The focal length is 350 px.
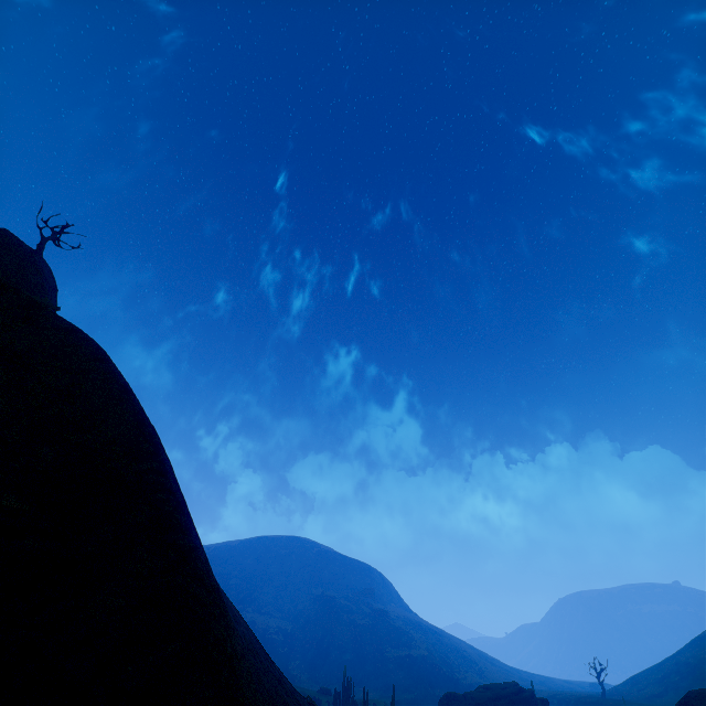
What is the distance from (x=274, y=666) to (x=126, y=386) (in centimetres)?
1928

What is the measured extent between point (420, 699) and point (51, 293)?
8751 cm

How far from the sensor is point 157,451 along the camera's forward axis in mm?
10430

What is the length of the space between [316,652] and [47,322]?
9405cm

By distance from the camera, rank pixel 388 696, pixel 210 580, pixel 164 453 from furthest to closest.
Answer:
pixel 388 696 > pixel 164 453 > pixel 210 580

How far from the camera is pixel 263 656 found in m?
18.4

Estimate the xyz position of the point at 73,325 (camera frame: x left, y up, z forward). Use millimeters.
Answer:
(9803, 947, 12375)

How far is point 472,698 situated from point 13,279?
62031mm

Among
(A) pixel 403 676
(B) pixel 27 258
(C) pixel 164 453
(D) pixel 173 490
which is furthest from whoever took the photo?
(A) pixel 403 676

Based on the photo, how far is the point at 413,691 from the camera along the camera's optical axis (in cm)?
6806

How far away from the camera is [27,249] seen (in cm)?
1956

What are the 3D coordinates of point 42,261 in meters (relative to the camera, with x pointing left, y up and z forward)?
(18.53, 5.43, 21.06)

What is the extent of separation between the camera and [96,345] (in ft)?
39.4

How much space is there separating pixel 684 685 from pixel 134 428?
105 m

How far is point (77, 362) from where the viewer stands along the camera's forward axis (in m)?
10.8

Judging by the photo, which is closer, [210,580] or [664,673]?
[210,580]

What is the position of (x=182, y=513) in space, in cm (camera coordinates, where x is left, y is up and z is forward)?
(444, -418, 920)

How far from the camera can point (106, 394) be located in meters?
10.8

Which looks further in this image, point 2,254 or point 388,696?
point 388,696

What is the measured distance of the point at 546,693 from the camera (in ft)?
245

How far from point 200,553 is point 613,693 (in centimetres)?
11019

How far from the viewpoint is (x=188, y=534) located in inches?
340

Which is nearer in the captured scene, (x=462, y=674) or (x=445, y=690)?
(x=445, y=690)
